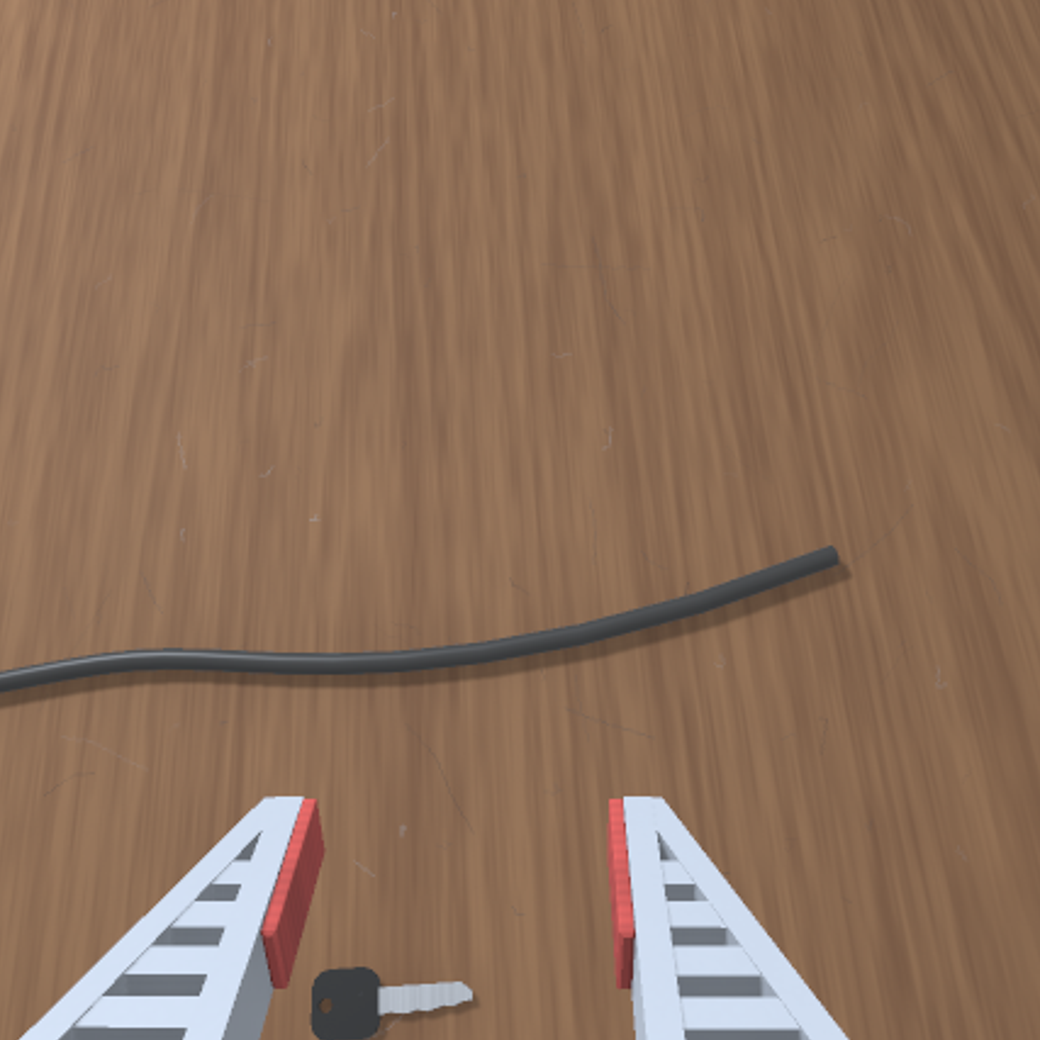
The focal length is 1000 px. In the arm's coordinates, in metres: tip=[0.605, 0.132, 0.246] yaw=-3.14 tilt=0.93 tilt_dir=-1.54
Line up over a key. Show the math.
Key: at (371, 1002)
Spot straight below the gripper: (542, 948)
Gap right in the image ≈ -0.047 m
Gap up in the image ≈ -0.015 m
Image right, in the arm's axes = (cos(yaw), sin(yaw)) = (cos(-3.14), sin(-3.14)) = (-1.000, -0.002)
Image up, in the arm's axes = (-sin(yaw), cos(yaw)) = (0.002, -1.000)
Move = gap right · image right + gap up · image up = -0.047 · (-1.000, -0.002) + (-0.015) · (0.002, -1.000) = (0.047, 0.015) m
Target = tip + move = (0.605, 0.132) + (0.047, 0.015) = (0.652, 0.147) m
Distance to move = √(0.047² + 0.015²) = 0.049 m
Lined up already (within 0.02 m)? 0.049 ≥ 0.02, so no
